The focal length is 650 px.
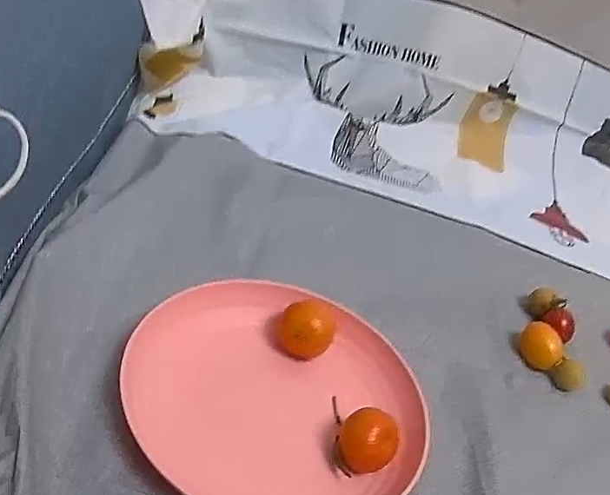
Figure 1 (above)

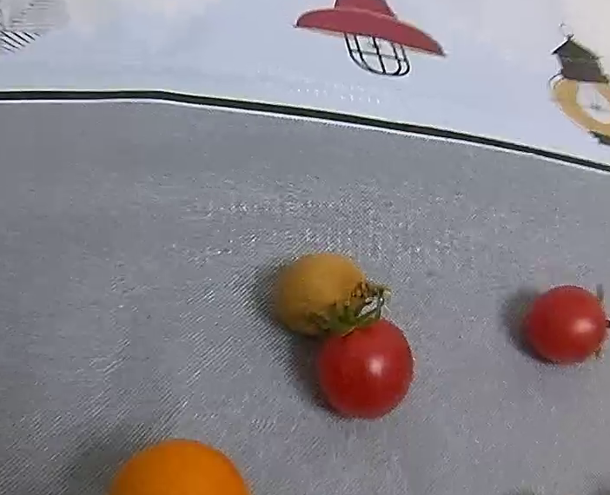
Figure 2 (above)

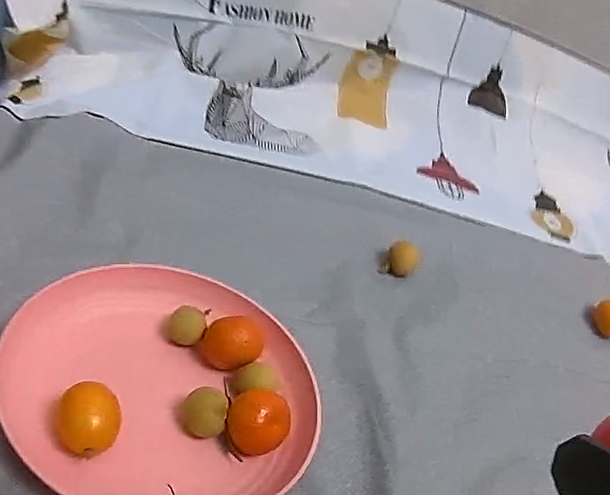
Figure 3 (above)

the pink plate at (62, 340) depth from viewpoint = 37.7 cm
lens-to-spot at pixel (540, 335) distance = 55.9 cm
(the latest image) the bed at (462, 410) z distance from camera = 45.5 cm
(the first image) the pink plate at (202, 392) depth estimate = 38.9 cm
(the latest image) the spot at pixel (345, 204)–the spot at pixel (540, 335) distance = 21.8 cm
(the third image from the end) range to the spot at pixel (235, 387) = 40.2 cm
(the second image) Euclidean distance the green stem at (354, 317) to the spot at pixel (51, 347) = 9.4 cm
